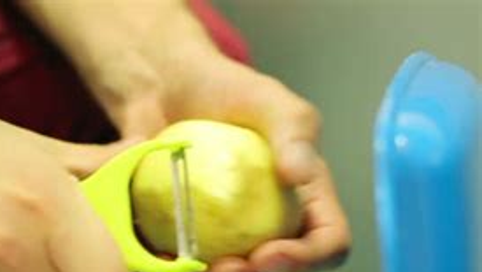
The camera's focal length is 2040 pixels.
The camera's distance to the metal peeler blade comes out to 0.91 meters.
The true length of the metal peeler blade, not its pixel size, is 0.05 meters.
